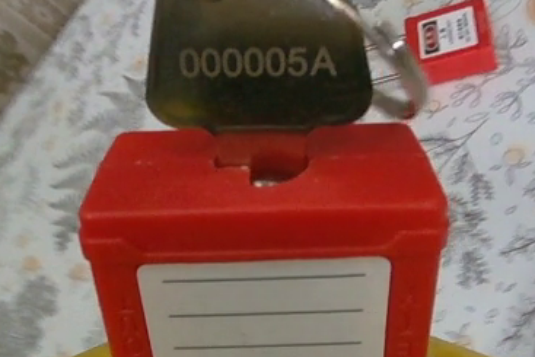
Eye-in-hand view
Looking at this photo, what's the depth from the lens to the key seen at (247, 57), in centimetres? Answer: About 6.3 cm
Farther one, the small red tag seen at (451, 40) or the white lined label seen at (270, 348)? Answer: The small red tag
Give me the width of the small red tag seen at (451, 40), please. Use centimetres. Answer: About 4.2 cm
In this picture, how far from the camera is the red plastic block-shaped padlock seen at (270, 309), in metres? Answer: About 0.062 m
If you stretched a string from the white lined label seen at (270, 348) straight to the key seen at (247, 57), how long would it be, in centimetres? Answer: About 3.3 cm
